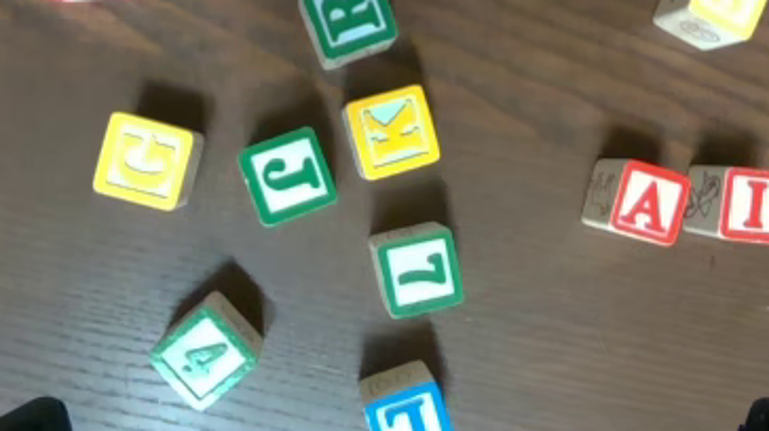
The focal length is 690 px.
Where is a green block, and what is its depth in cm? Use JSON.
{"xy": [284, 167], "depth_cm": 25.4}
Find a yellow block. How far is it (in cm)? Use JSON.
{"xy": [387, 121], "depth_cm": 25.8}
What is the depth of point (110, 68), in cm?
27.2
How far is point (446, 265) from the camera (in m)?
0.27
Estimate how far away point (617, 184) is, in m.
0.28
